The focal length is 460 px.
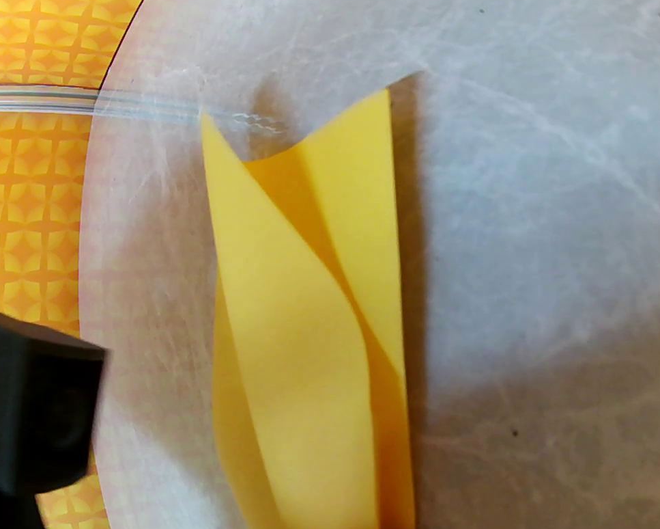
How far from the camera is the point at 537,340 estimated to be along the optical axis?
65 millimetres

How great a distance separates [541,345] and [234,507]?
138mm

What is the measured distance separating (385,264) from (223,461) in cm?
10.8

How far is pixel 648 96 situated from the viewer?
0.05m

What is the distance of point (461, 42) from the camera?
0.258 ft

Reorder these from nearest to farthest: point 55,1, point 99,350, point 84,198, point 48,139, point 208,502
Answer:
point 99,350
point 208,502
point 55,1
point 84,198
point 48,139

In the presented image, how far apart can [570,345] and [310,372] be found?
0.06 meters

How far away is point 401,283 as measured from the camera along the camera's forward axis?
0.290 feet

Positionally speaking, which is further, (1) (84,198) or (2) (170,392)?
(1) (84,198)

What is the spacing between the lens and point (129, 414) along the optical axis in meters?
0.29

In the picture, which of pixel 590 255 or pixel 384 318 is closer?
pixel 590 255

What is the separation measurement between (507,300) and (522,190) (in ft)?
0.06

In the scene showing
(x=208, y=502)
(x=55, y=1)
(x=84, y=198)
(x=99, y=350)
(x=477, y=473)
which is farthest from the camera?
(x=84, y=198)

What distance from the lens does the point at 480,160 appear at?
75 millimetres

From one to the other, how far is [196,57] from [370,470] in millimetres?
203

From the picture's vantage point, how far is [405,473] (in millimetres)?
82

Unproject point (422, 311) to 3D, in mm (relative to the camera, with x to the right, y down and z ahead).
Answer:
(17, 9, 85)

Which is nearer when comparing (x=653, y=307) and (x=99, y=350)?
(x=653, y=307)

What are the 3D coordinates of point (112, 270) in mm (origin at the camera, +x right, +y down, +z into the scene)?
(-175, 1, 335)

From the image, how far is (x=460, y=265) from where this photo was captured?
3.08 inches

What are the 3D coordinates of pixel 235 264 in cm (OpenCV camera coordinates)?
(-2.5, 0.0, 11.9)

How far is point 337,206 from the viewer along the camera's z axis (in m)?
0.10

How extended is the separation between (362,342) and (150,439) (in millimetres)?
218
